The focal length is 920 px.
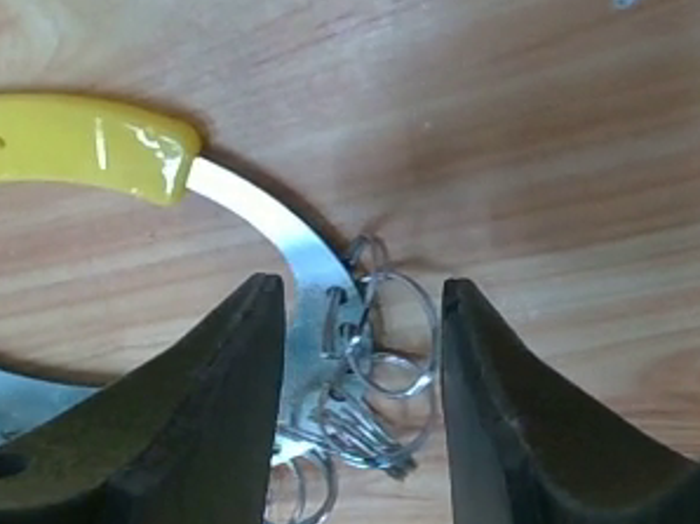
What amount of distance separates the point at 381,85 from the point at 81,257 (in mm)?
80

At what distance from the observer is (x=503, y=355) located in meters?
0.108

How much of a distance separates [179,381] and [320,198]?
0.071 meters

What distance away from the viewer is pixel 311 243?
169mm

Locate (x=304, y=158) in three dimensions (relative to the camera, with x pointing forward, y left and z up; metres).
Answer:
(0.163, 0.008, 0.019)

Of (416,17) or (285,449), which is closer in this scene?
(416,17)

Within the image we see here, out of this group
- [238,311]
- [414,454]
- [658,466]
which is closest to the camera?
[658,466]

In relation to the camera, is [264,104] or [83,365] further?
[83,365]

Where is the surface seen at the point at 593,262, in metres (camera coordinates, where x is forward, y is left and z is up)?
(0.155, -0.042, 0.000)

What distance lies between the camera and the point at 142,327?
199 millimetres

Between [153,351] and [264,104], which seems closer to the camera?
[264,104]

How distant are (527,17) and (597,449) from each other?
0.254ft

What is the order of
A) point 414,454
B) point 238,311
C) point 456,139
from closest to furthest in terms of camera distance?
1. point 238,311
2. point 456,139
3. point 414,454

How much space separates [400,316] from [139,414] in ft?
0.289

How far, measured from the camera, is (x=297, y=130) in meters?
0.160

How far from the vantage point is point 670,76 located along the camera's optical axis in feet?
0.438

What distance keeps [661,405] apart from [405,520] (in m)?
0.066

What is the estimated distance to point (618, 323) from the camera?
159 millimetres

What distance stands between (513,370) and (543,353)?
6.7 cm

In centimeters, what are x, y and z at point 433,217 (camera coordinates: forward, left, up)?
(16.0, -1.5, 0.8)

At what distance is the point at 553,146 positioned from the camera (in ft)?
0.479

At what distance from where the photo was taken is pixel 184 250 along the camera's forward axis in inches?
7.23

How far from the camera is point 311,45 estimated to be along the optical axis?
151 mm
